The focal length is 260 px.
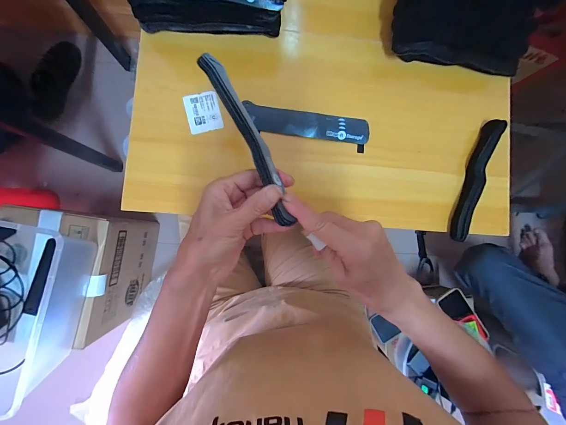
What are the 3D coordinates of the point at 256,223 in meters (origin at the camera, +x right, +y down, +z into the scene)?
(-0.026, 0.011, 0.255)

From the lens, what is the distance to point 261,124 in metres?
0.392

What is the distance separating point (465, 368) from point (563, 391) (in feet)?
2.036

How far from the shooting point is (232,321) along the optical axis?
0.396 metres

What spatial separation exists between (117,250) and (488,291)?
0.922 meters

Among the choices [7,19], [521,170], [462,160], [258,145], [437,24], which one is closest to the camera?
[258,145]

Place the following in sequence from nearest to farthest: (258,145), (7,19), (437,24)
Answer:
(258,145) → (437,24) → (7,19)

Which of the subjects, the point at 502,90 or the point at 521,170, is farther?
the point at 521,170

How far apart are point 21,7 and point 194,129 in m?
0.907

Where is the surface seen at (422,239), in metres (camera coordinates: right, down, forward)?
(0.490, 0.096, 0.906)

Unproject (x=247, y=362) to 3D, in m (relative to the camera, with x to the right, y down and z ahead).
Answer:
(-0.036, 0.155, 0.267)

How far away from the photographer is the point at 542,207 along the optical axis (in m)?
0.907

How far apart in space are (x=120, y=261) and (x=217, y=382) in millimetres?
527

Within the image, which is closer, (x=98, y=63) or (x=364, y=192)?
(x=364, y=192)

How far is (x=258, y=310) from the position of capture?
0.388 m

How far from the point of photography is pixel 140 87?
1.244 ft

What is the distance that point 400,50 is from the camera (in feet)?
1.298

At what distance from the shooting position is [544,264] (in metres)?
0.865

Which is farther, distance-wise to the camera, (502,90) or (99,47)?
(99,47)

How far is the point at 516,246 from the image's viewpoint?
3.159 ft

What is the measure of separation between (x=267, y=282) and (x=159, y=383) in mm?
300

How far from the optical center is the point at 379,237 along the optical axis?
0.716ft

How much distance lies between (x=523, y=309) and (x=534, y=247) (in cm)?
40.8
